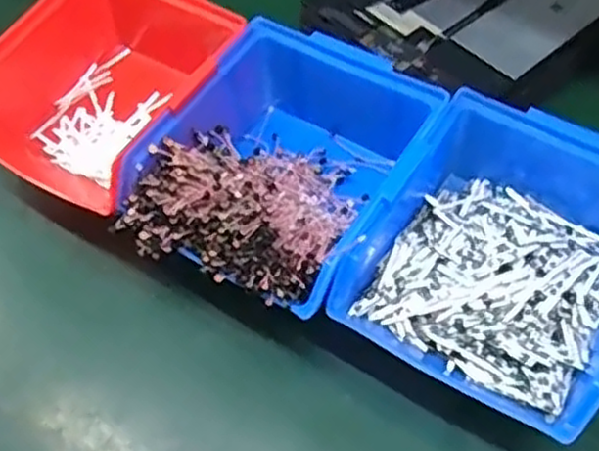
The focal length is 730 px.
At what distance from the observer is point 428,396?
358mm

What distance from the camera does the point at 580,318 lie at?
346mm

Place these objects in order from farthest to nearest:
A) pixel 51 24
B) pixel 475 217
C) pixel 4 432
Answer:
pixel 51 24 > pixel 475 217 > pixel 4 432

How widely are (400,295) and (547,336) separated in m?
0.071

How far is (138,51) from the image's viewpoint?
0.491 metres

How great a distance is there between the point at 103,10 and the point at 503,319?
0.996 ft

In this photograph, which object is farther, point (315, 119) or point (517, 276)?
point (315, 119)

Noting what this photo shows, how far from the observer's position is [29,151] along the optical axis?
0.446 m

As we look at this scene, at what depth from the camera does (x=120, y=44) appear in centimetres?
48.3

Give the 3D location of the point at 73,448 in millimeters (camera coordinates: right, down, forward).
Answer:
(-110, 108, 343)

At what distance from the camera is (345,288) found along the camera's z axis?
1.109 feet

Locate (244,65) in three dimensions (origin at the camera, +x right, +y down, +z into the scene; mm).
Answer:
(-31, -89, 412)

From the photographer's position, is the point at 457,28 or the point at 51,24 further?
the point at 457,28

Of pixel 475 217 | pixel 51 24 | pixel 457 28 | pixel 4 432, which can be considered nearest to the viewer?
pixel 4 432

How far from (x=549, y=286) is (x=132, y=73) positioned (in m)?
0.291

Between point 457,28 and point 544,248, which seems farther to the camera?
point 457,28

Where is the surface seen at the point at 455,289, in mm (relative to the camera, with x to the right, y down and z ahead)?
(77, 32, 364)

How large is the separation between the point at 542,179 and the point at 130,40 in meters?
0.276

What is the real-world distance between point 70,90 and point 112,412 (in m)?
0.216

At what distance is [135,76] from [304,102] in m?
0.117

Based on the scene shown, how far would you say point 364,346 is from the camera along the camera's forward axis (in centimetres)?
37.4

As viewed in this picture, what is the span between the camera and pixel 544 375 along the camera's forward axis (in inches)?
12.99

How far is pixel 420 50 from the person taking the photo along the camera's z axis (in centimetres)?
46.3
